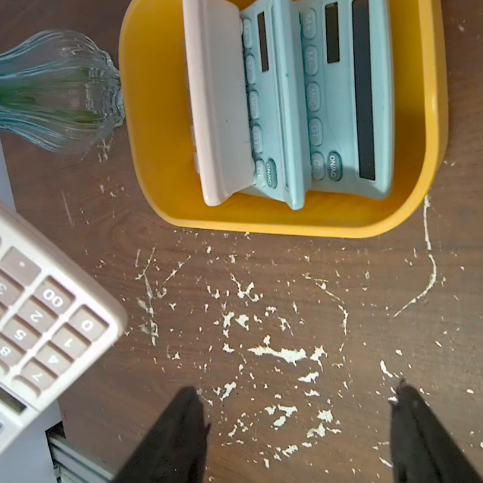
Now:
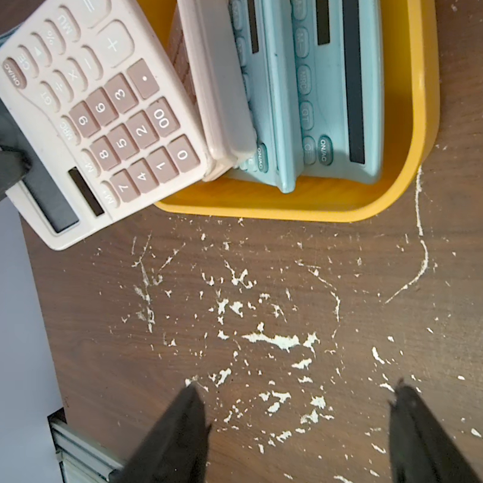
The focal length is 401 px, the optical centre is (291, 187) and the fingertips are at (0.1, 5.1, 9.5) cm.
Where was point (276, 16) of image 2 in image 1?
[286, 38]
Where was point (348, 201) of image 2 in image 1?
[357, 217]
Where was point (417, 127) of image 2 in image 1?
[429, 147]
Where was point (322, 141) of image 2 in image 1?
[331, 157]
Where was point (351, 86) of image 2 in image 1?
[361, 104]
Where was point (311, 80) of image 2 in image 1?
[321, 97]
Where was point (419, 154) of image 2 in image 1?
[432, 173]
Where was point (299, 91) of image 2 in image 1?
[309, 108]
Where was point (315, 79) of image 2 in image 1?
[325, 97]
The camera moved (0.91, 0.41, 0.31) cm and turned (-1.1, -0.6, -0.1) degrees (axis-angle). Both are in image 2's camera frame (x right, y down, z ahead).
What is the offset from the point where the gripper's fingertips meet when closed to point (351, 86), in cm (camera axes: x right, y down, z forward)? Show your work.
In image 1: (361, 104)
Lens distortion: small
With the camera's turn undone = (361, 104) rotated by (1.1, 0.6, 0.1) degrees = (366, 96)
Shift in x = 366 - 351 = 15 px
Pixels from centre = 366 - 291 = 75 px
Depth = (focal length * move right - pixels from centre * move ahead) / shift = (401 * 0.91 - 75 * 0.31) / 15 = (364.91 - 23.25) / 15 = 341.66 / 15 = 22.8 cm
Right of the camera ~ 3.4 cm
Down from the camera ~ -5.3 cm
From the fingertips = (right, down, depth) - fingertips = (3.4, -5.3, 22.8) - (0.1, 5.1, 9.5) = (3.3, -10.4, 13.3) cm
Would closing now pinch that exact spot? no
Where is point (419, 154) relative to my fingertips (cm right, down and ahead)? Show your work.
In image 1: (432, 173)
Lens distortion: small
With the camera's turn undone = (432, 173) rotated by (1.1, 0.6, 0.1) degrees = (437, 165)
Shift in x = 437 - 419 = 18 px
Pixels from centre = 437 - 291 = 146 px
Depth = (focal length * move right - pixels from centre * move ahead) / shift = (401 * 0.91 - 146 * 0.31) / 18 = (364.91 - 45.26) / 18 = 319.65 / 18 = 17.8 cm
Right of the camera ~ 5.7 cm
Down from the camera ~ -1.3 cm
From the fingertips = (right, down, depth) - fingertips = (5.7, -1.3, 17.8) - (0.1, 5.1, 9.5) = (5.6, -6.4, 8.3) cm
Would closing now pinch that exact spot? no
